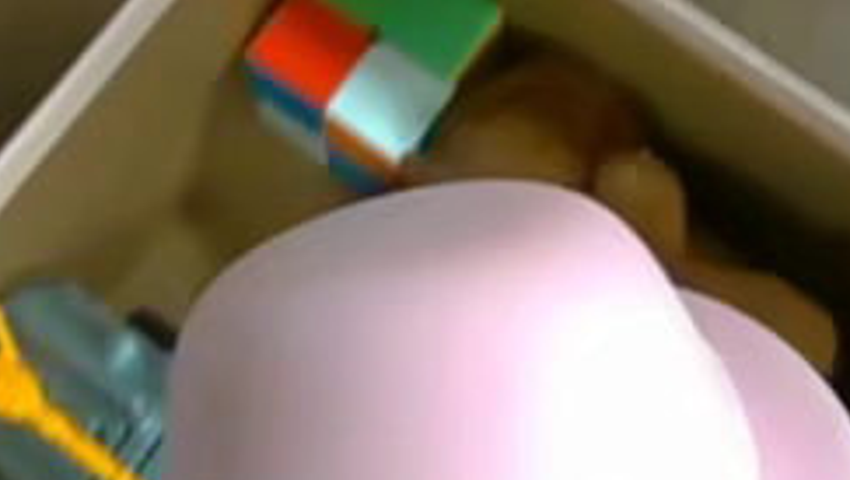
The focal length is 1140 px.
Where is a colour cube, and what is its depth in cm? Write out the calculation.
Pixel: (383, 26)
Endpoints: (285, 0), (440, 107)
Size in pixels = √((440 − 285)² + (107 − 0)²) = 188 px
True size ≈ 4.9 cm
Depth = focal length × true size ÷ size in pixels = 1140 × 4.9 ÷ 188 = 29.7 cm
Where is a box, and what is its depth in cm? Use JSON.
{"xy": [141, 183], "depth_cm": 29.8}
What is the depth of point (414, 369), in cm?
7.5
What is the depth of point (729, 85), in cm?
24.4
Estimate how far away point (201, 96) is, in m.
0.29
